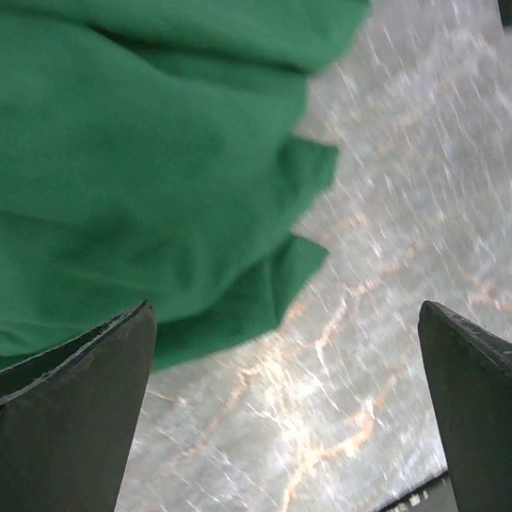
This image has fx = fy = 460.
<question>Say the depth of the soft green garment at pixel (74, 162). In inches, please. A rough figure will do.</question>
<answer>6 inches</answer>
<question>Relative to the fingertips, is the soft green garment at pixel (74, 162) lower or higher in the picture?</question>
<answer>higher</answer>
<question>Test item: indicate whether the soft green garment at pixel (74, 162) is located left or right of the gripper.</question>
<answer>left</answer>
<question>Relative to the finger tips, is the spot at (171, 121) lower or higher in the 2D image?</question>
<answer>higher</answer>
